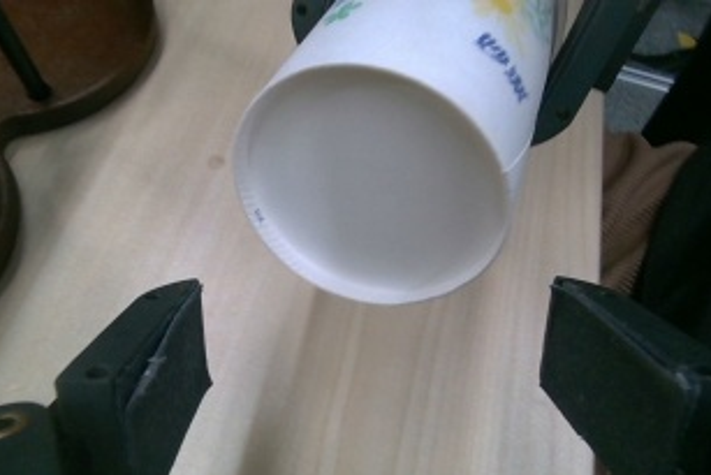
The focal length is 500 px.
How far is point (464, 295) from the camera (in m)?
0.176
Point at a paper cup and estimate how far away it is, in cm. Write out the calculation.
Pixel: (385, 130)
Edge pixels: (235, 151), (524, 151)
Apparent size = 524 - 235 = 289 px
Real size ≈ 5.3 cm
Distance from the camera = focal length · real size / apparent size = 500 · 5.3 / 289 = 9.2 cm
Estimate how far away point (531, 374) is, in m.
0.167
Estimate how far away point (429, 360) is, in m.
0.165
